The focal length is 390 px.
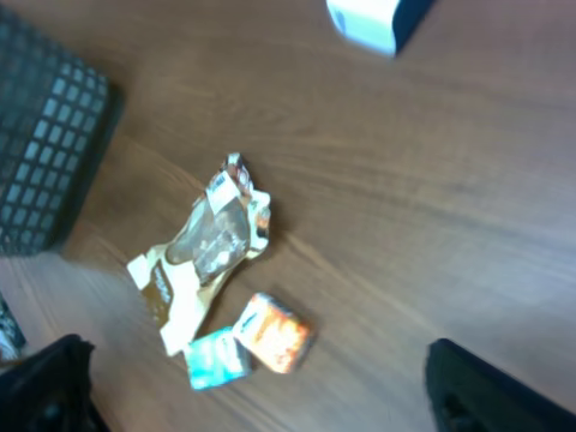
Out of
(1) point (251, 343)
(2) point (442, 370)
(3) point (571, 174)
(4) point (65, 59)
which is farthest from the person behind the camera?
(4) point (65, 59)

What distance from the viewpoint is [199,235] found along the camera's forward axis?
1.520 ft

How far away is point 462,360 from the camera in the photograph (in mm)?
81

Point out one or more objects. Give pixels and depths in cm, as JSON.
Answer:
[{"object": "orange packet", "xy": [277, 330], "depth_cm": 39.4}]

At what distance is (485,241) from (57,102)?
61.4 centimetres

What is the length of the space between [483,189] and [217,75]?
1.306 ft

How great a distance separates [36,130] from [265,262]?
423 millimetres

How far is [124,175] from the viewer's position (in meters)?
0.640

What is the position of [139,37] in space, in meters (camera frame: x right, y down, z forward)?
(-0.278, -0.334, 0.710)

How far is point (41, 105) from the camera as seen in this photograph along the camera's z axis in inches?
22.32

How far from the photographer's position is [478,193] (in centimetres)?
35.1

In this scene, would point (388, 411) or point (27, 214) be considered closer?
point (388, 411)

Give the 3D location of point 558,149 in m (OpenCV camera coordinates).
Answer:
(0.221, -0.054, 0.327)

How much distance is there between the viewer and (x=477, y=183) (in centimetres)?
35.4

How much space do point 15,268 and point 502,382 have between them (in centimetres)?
94.2

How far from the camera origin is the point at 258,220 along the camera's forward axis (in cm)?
43.2

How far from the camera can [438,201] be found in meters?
0.368

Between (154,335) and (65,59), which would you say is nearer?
(154,335)
